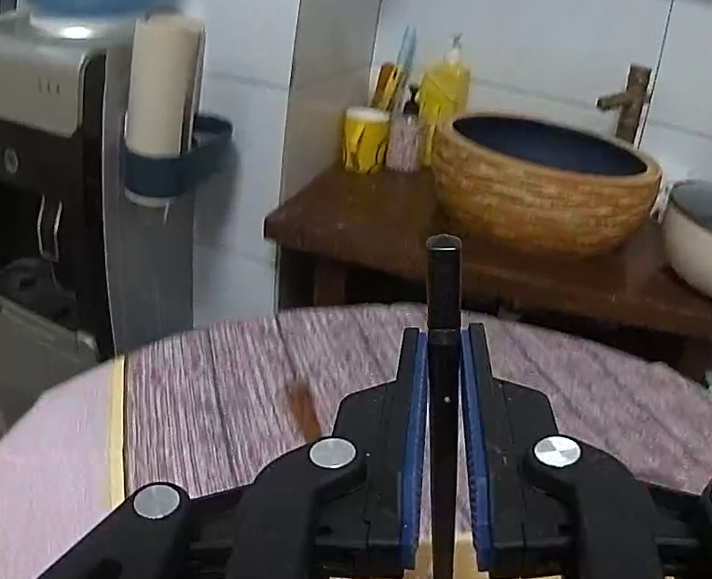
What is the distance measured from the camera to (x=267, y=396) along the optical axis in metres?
0.506

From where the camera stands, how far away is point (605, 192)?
2.367 ft

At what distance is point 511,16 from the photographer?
1.010 metres

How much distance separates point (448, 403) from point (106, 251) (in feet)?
2.406

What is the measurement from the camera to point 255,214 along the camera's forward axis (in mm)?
931

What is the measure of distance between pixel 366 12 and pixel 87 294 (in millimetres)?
727

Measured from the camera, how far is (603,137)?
0.952m

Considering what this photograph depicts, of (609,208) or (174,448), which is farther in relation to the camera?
(609,208)

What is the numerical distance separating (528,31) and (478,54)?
11.5cm

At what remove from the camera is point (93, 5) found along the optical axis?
2.152ft

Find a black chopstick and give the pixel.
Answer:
(441,502)

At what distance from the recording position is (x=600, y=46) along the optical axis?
980 millimetres

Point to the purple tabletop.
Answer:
(218, 408)

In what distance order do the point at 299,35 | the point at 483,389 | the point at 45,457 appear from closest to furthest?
the point at 483,389, the point at 45,457, the point at 299,35

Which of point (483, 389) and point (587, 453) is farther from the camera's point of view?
point (483, 389)

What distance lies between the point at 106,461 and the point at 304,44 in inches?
25.81

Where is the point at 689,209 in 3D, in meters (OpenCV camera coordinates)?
(0.482, -0.105, 0.725)

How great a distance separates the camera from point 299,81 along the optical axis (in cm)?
84.1

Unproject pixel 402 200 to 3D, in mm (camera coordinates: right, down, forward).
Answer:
(78, -149, 958)
